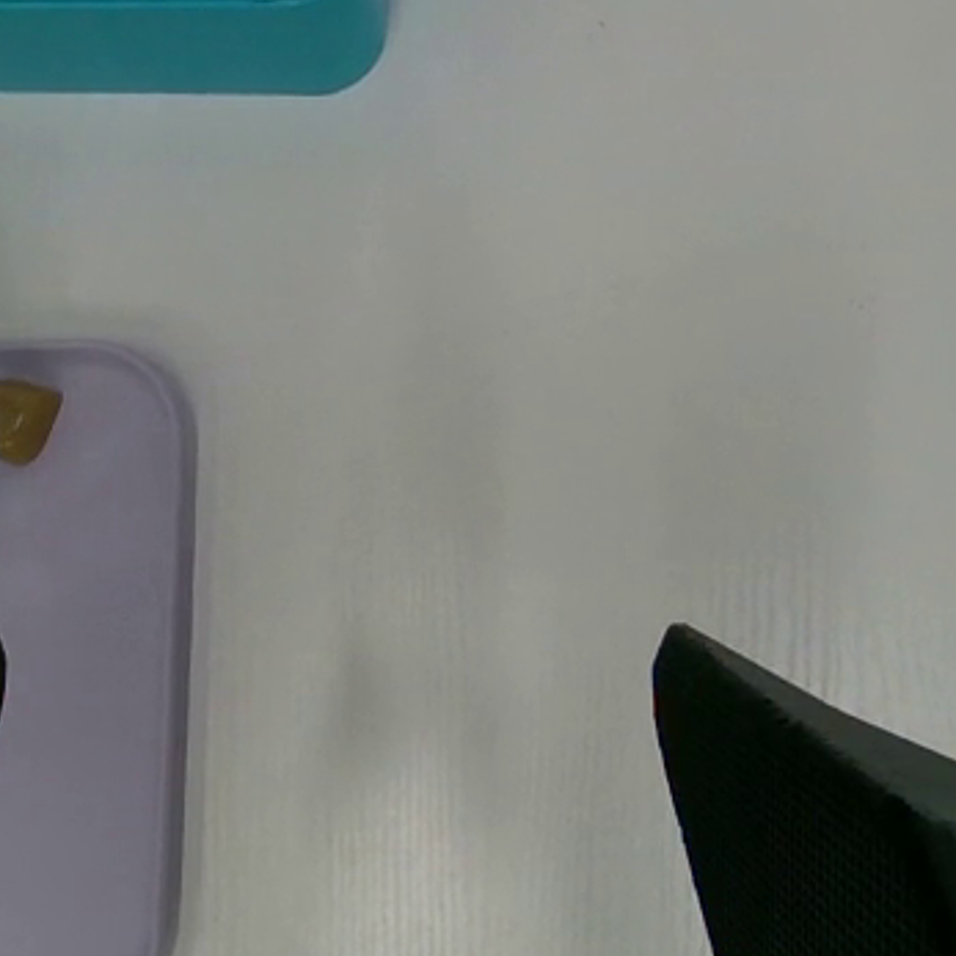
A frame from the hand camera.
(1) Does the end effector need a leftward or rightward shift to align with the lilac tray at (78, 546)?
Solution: From what I can see, left.
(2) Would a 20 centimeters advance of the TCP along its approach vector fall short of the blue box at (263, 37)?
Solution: Yep
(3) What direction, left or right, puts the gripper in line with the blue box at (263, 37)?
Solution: For the blue box at (263, 37), it's left.
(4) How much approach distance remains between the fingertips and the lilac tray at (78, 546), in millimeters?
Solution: 137 millimeters more.
